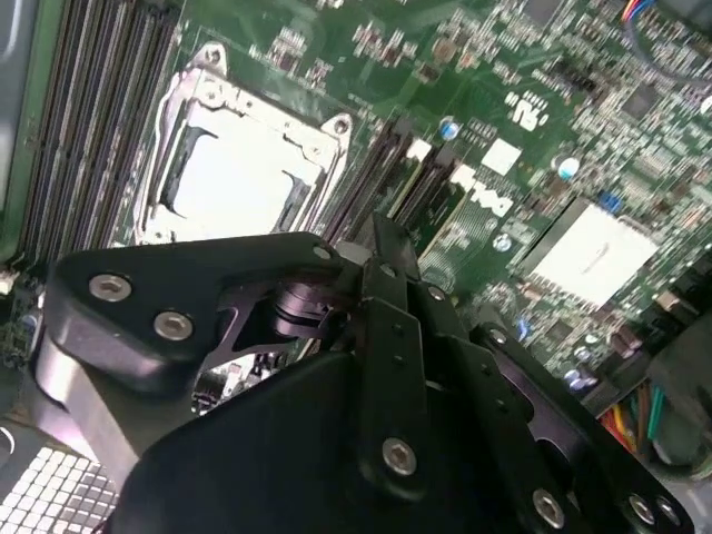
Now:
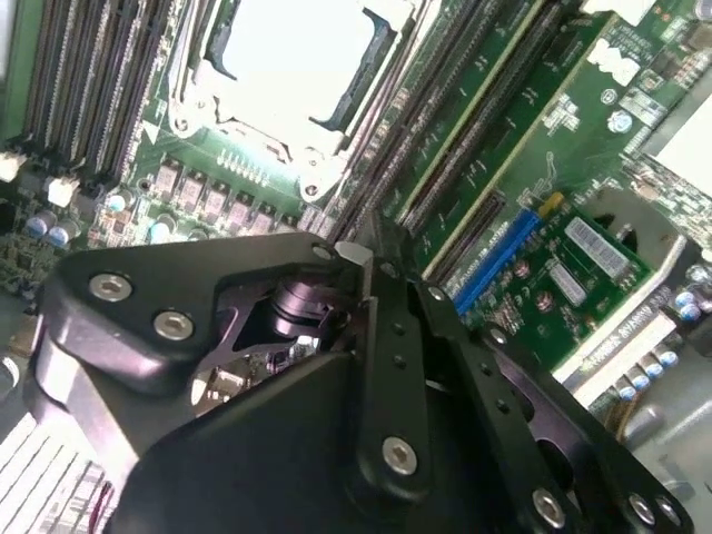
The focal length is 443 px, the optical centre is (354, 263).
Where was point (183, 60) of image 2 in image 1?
[143, 200]
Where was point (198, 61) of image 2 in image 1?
[155, 203]
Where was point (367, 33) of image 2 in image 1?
[287, 185]
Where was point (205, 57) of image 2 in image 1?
[160, 201]
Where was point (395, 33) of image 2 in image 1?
[309, 186]
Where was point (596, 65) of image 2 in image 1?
[478, 202]
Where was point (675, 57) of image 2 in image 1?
[541, 198]
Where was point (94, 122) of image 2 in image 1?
[74, 244]
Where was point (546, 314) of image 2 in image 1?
hidden
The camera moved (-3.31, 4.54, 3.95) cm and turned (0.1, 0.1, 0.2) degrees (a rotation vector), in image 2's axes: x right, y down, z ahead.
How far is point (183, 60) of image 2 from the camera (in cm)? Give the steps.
In image 1: (143, 200)
Lens distortion: small
Without the rotation = (143, 200) rotated by (-0.1, -0.1, -0.2) degrees = (142, 201)
Disparity in y = 201 - 60 = 141 px
Pixels from centre = 201 - 263 = -62 px
Depth = (focal length * move down - pixels from centre * move ahead) / disparity = (443 * 4.54 - (-62) * 3.95) / 141 = (2011.22 - (-244.9)) / 141 = 2256.12 / 141 = 16.0 cm
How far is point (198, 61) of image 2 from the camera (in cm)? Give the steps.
In image 1: (155, 203)
Lens distortion: small
Without the rotation = (155, 203) rotated by (-0.1, -0.1, -0.2) degrees = (154, 204)
Disparity in y = 204 - 61 = 143 px
Pixels from centre = 204 - 263 = -59 px
Depth = (focal length * move down - pixels from centre * move ahead) / disparity = (443 * 4.54 - (-59) * 3.95) / 143 = (2011.22 - (-233.05)) / 143 = 2244.27 / 143 = 15.7 cm
